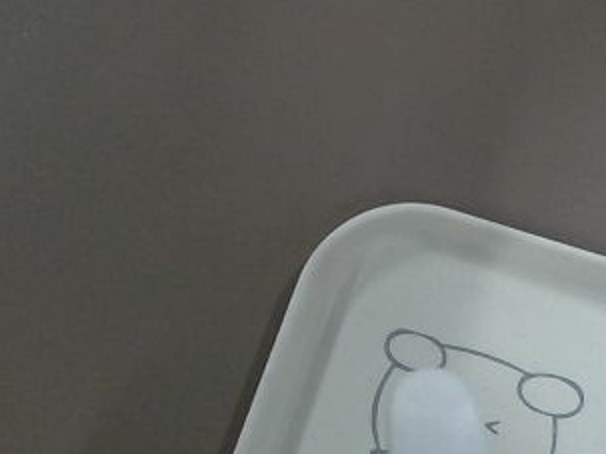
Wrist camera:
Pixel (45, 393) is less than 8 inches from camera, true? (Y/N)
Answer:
N
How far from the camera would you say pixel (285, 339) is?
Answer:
~10.6 inches
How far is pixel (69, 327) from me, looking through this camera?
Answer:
~11.2 inches
